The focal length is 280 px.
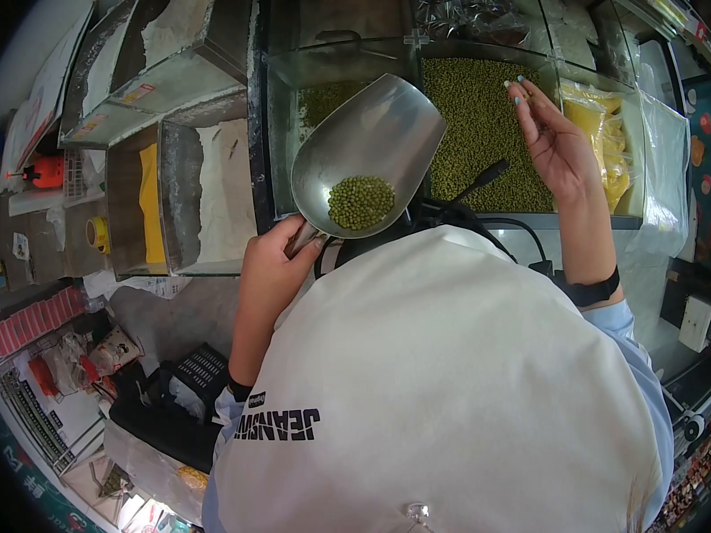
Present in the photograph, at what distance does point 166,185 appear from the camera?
0.54 metres

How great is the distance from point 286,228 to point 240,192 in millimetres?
519

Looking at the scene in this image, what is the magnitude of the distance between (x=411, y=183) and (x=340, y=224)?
0.09m

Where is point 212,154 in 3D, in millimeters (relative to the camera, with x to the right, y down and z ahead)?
(-432, -326, 687)

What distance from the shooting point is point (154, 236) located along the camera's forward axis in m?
0.75

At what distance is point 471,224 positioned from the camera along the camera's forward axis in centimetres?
28.7

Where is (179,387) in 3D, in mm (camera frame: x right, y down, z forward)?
(-1055, 730, 1269)

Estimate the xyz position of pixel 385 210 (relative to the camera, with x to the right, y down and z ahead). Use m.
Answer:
(0.032, -0.060, 0.291)

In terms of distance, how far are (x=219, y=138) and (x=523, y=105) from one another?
775mm

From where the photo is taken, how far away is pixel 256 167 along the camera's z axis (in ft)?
1.49

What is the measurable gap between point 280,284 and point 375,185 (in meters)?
0.15

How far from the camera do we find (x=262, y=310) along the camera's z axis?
0.821 ft

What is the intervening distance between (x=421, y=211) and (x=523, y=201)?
1.015 ft

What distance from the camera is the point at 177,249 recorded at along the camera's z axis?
604 millimetres

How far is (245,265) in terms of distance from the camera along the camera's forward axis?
0.27 metres

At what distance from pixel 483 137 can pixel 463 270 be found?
448 mm

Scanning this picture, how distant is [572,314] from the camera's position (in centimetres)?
12.5

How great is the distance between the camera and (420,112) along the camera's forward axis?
0.778ft
